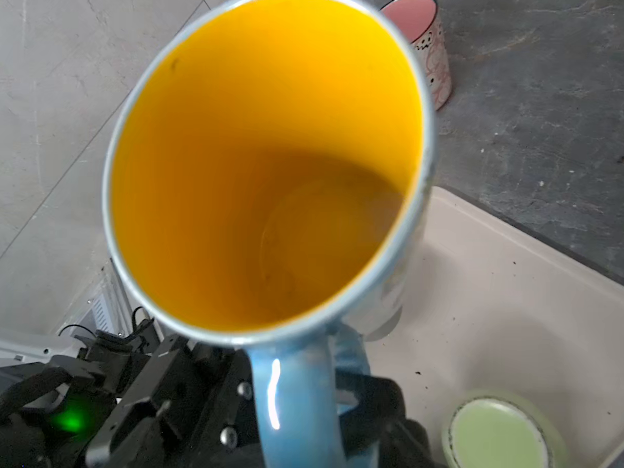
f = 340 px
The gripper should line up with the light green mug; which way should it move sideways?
right
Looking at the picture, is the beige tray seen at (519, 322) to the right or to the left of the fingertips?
right
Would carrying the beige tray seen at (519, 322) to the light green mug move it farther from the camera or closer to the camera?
closer
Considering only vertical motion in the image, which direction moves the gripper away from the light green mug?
up
